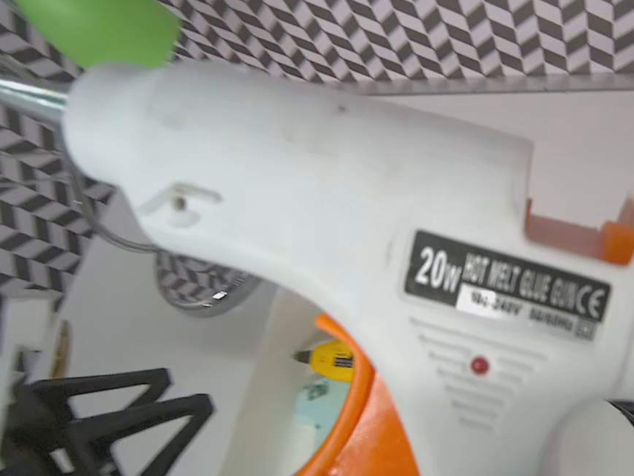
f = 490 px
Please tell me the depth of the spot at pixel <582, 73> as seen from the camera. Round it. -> Around 44 centimetres.
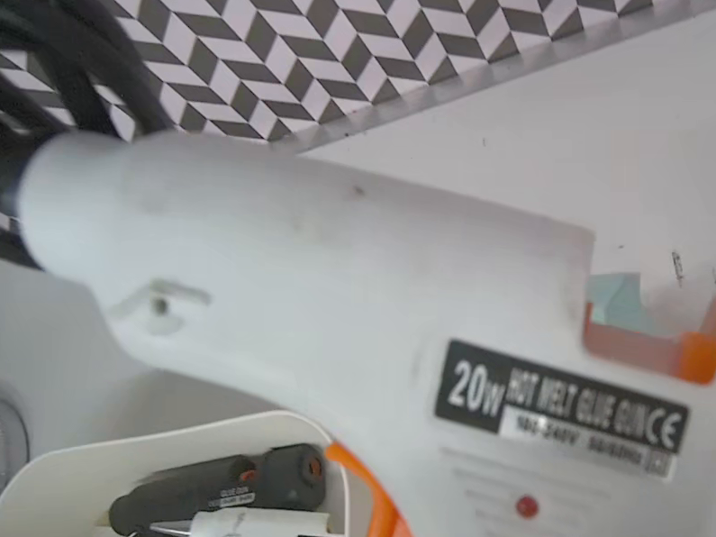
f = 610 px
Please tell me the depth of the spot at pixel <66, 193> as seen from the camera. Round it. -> Around 8 centimetres.
